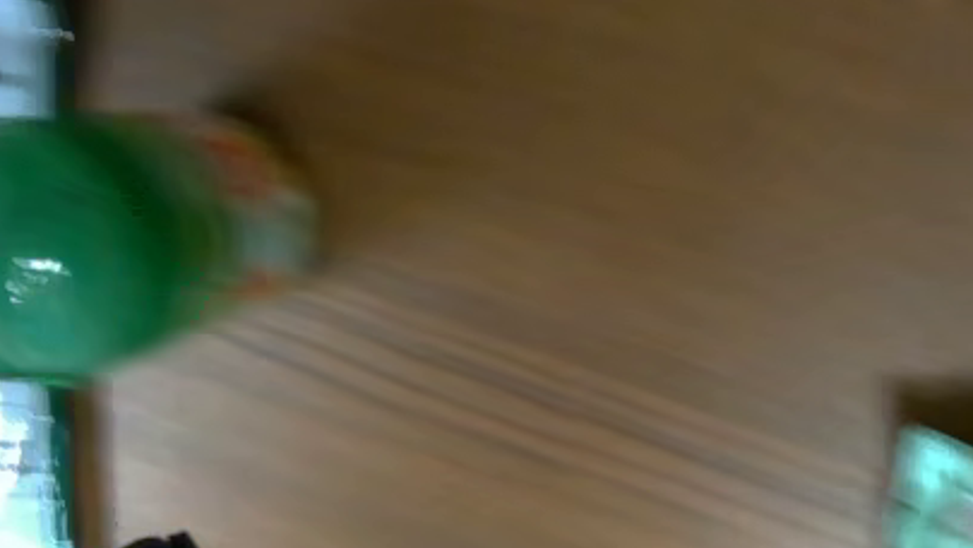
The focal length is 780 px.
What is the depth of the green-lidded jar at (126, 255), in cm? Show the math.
True size ≈ 5.8 cm
Endpoints: (63, 119), (165, 340)
Apparent size = √((165 − 63)² + (340 − 119)²) = 243 px
Distance = focal length × true size / apparent size = 780 × 5.8 / 243 = 18.6 cm
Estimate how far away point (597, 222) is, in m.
0.24
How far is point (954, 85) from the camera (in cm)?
21.3
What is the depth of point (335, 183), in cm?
25.6
